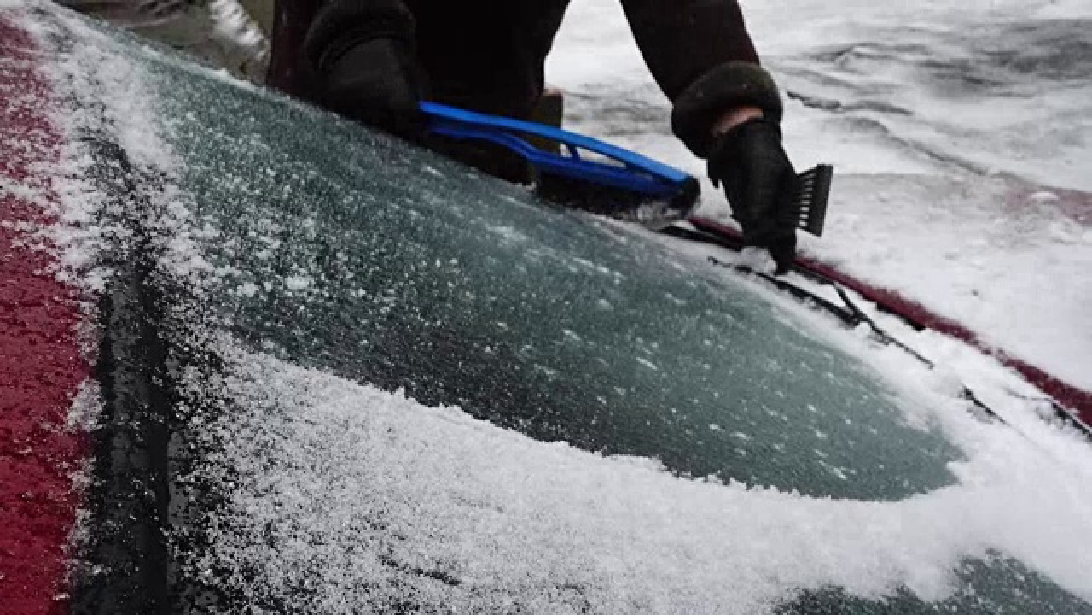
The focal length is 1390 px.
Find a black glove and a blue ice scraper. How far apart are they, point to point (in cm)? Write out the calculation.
Black glove: at (758, 187), depth ≈ 143.8 cm
Blue ice scraper: at (606, 171), depth ≈ 140.4 cm
Offset in the image plane ≈ 15.9 cm
Depth offset = 143.8 - 140.4 = 3.4 cm
Straight-line distance = √(offset in the image plane² + depth offset²) = √(15.9² + 3.4²) = 16.3 cm
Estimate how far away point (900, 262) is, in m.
1.627
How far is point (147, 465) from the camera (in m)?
0.731
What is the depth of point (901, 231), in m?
1.722
